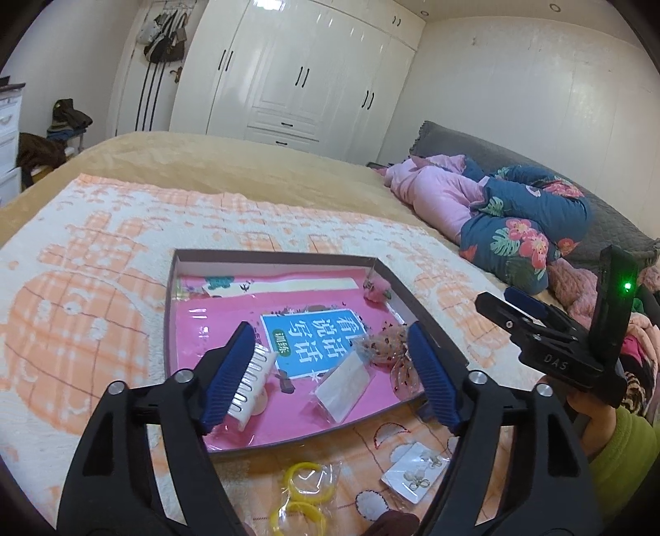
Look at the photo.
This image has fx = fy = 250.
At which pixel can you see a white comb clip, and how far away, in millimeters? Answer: (254, 386), 162 millimeters
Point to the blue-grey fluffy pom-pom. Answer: No blue-grey fluffy pom-pom in this image.
